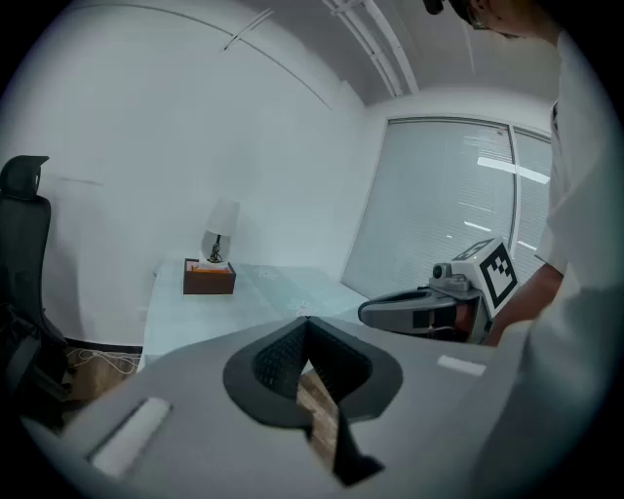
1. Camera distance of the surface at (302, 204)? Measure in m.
1.087
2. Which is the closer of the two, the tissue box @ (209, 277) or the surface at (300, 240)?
tissue box @ (209, 277)
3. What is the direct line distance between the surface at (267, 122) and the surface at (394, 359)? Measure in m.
1.106
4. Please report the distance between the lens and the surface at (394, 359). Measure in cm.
4.9
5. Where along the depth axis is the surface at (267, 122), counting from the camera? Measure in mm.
718
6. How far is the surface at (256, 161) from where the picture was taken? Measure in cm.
76.6
